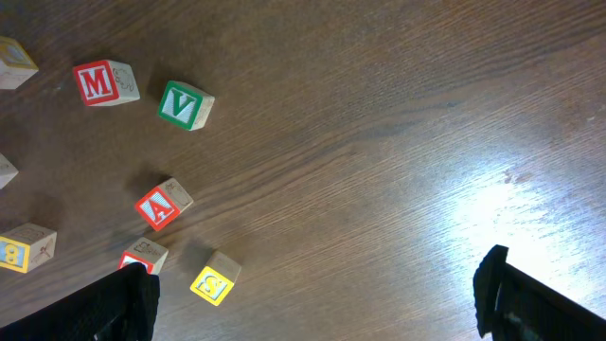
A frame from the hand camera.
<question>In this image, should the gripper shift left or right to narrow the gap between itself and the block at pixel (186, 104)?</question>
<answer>left</answer>
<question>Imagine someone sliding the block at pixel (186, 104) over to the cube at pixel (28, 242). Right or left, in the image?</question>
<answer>left</answer>
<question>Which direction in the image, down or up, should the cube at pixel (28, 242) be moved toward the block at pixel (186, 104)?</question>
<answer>up</answer>
